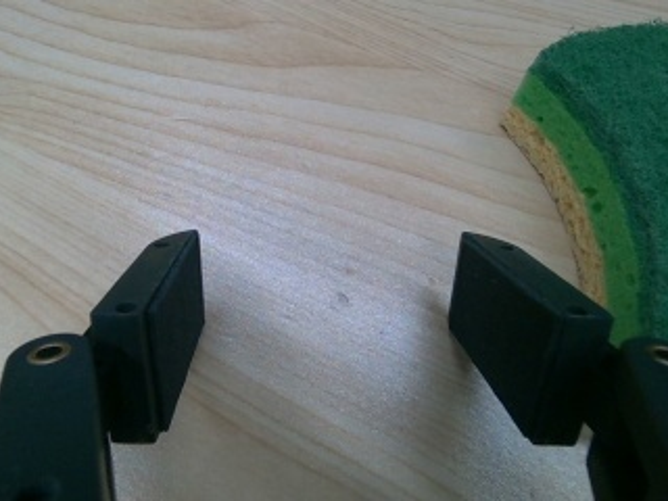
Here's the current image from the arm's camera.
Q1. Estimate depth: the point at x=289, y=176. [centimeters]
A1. roughly 13 centimeters

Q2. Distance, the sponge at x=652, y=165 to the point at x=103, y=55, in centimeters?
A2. roughly 16 centimeters

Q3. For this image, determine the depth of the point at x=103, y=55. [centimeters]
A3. roughly 14 centimeters

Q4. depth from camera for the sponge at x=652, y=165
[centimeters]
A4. roughly 10 centimeters

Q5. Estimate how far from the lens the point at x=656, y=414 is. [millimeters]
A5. roughly 56 millimeters

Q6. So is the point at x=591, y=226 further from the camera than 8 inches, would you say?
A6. no

